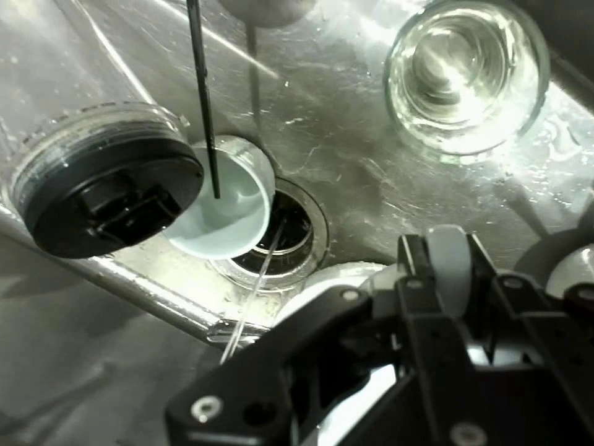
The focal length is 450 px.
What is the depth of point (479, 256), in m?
0.148
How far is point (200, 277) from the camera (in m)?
0.433
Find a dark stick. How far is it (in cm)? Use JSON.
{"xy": [203, 93], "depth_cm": 29.3}
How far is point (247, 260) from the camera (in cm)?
42.8
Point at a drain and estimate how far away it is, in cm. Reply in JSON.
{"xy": [291, 223], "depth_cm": 41.5}
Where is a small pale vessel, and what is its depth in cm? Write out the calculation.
Position in the image: (245, 223)
Edges: (205, 259), (248, 140)
Size in pixels = √((248 − 205)² + (259 − 140)²) = 127 px
Real size ≈ 9.8 cm
Distance from the camera = focal length × real size / size in pixels = 450 × 9.8 / 127 = 34.7 cm
